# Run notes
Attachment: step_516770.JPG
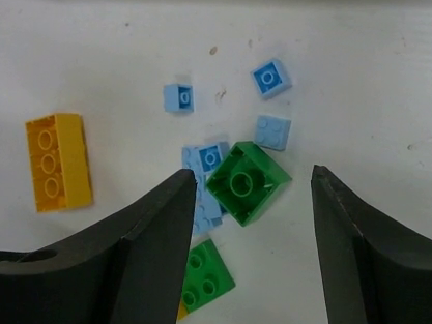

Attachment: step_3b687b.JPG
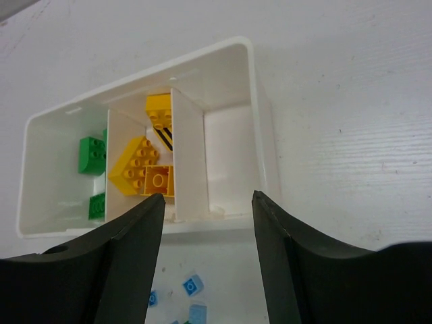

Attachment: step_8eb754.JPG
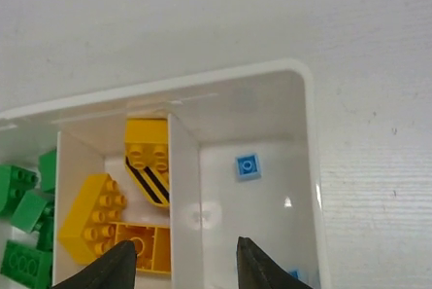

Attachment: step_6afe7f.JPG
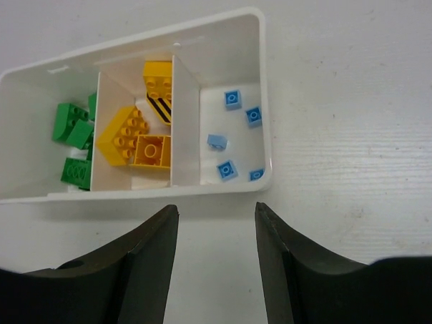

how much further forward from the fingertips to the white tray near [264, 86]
9.5cm.

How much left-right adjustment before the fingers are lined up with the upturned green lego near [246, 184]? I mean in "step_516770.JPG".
Left 0.5cm.

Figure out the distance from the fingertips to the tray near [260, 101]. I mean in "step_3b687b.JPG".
9.1cm.

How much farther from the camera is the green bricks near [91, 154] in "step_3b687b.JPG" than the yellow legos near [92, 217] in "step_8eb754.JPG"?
7.8cm.

